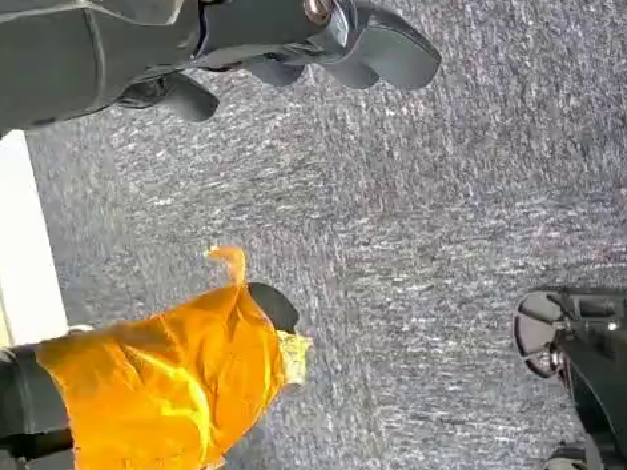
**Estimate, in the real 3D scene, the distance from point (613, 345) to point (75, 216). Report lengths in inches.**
approx. 36.7in

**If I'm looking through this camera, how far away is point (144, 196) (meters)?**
approx. 0.939m

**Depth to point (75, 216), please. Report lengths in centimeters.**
approx. 108.3cm

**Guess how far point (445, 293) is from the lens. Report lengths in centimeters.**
approx. 63.5cm

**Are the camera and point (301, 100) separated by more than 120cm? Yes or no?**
no

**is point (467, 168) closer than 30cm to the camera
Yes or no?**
no

